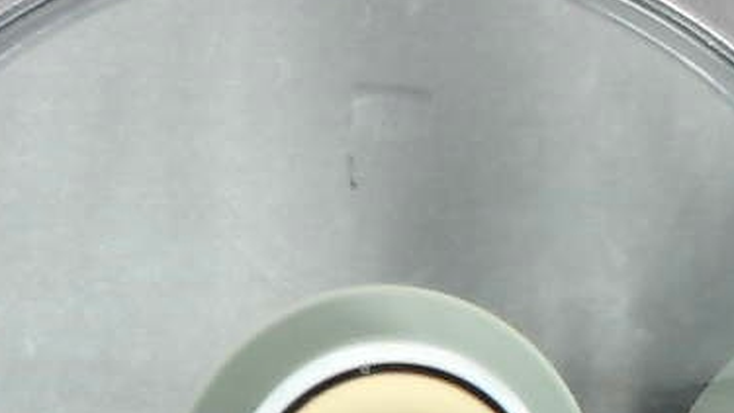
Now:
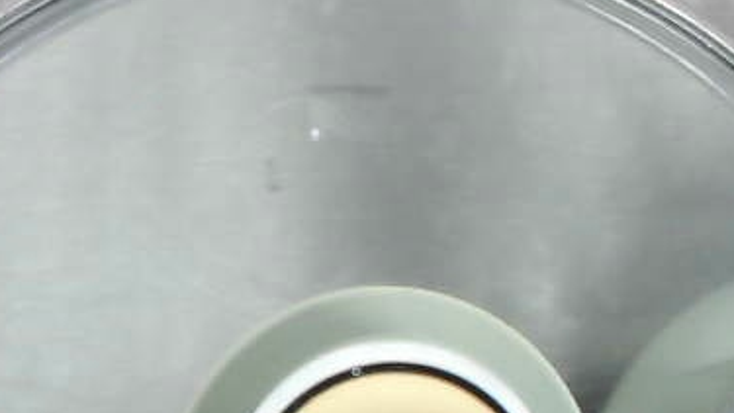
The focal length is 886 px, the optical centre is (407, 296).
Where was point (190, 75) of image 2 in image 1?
[272, 70]
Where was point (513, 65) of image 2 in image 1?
[594, 75]
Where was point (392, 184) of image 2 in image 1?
[467, 189]
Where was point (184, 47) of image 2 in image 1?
[267, 43]
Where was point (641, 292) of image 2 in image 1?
[714, 309]
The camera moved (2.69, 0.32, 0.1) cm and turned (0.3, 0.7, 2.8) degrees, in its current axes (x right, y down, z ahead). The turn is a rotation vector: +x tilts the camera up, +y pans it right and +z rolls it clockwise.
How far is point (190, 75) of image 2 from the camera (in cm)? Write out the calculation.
Same point in image 1: (272, 70)
Lens distortion: small
Corrected for the turn = (272, 70) rotated by (-0.3, -0.7, -2.8) degrees = (250, 82)
Parallax in x = 250 - 190 = 60 px
Pixels from centre = 250 - 407 = -157 px
Depth = (focal length · move right - pixels from centre · move ahead) / parallax = (886 · 2.69 - (-157) · 0.1) / 60 = (2383.34 - (-15.7)) / 60 = 2399.04 / 60 = 40.0 cm
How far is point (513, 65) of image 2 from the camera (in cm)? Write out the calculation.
Same point in image 1: (594, 75)
Lens distortion: small
Corrected for the turn = (594, 75) rotated by (-0.3, -0.7, -2.8) degrees = (572, 72)
Parallax in x = 572 - 513 = 59 px
Pixels from centre = 572 - 407 = 165 px
Depth = (focal length · move right - pixels from centre · move ahead) / parallax = (886 · 2.69 - 165 · 0.1) / 59 = (2383.34 - 16.5) / 59 = 2366.84 / 59 = 40.1 cm
